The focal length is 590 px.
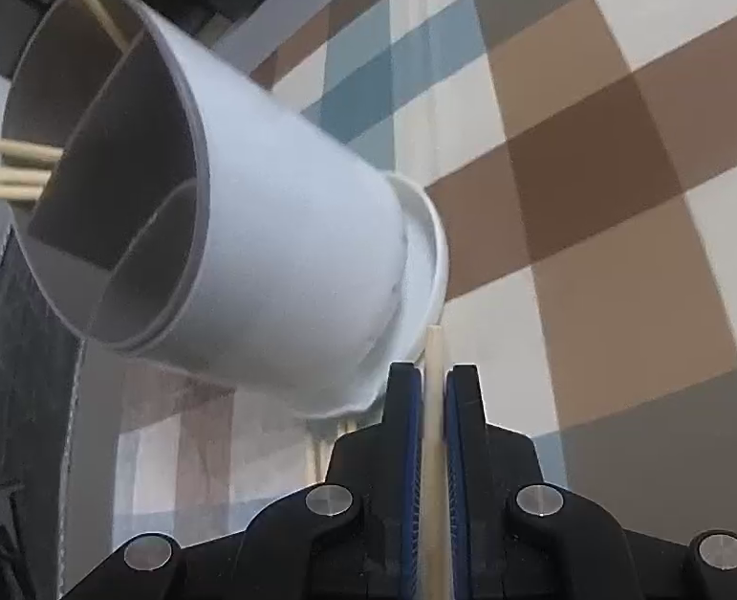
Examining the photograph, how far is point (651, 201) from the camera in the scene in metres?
0.18

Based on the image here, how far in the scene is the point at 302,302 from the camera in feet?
0.63

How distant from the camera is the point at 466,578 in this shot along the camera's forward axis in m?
0.07

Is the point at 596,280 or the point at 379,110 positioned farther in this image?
the point at 379,110

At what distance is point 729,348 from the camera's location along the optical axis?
0.15 m

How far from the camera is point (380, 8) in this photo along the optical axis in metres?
0.37

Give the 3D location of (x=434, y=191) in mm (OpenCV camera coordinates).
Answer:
(30, -49, 266)

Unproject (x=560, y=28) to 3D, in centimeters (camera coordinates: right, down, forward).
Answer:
(8.8, -12.6, 24.3)

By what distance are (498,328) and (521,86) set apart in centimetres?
11.5

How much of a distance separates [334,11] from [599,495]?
0.40 metres

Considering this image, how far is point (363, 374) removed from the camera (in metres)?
0.23

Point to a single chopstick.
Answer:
(439, 569)

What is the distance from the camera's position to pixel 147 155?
0.20 metres

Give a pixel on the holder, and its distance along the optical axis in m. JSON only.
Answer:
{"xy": [248, 255], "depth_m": 0.174}

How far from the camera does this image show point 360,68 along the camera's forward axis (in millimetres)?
358

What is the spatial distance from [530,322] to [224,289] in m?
0.11

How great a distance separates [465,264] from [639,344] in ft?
0.28

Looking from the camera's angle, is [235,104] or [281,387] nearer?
[235,104]

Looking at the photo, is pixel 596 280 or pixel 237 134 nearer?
pixel 237 134
